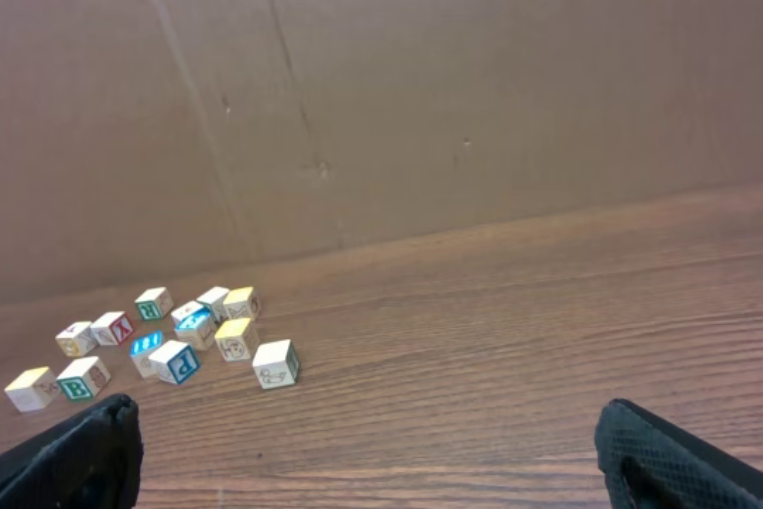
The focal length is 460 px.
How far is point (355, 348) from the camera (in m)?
0.44
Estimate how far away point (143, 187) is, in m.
0.67
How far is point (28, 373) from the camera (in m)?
0.48
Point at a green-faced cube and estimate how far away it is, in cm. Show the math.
Pixel: (82, 379)
Edge pixels: (69, 365), (96, 392)
Apparent size = √((96 - 69)² + (392 - 365)²) = 38 px
Real size ≈ 4.0 cm
Distance from the camera = focal length · real size / apparent size = 460 · 4.0 / 38 = 48.4 cm
